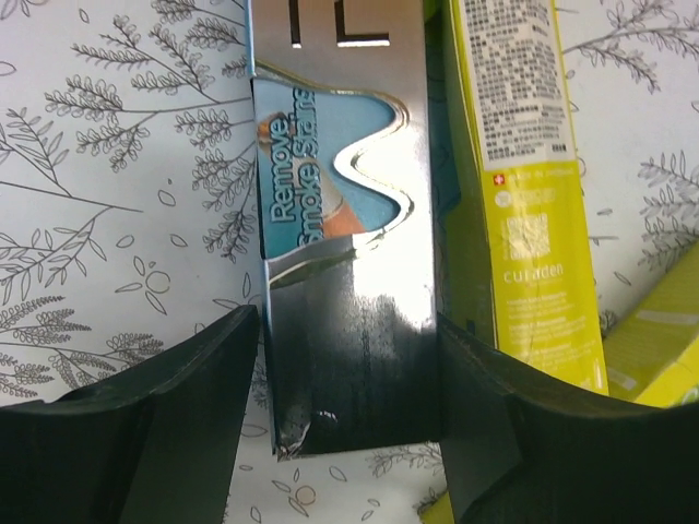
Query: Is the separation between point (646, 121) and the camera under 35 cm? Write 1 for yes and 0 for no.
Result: 1
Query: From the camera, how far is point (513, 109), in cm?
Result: Depth: 11.5 cm.
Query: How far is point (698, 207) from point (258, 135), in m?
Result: Close to 0.169 m.
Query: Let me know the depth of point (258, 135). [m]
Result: 0.113 m.
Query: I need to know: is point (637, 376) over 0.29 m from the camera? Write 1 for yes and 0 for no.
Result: 0
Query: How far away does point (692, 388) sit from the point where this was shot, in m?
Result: It's 0.140 m away.
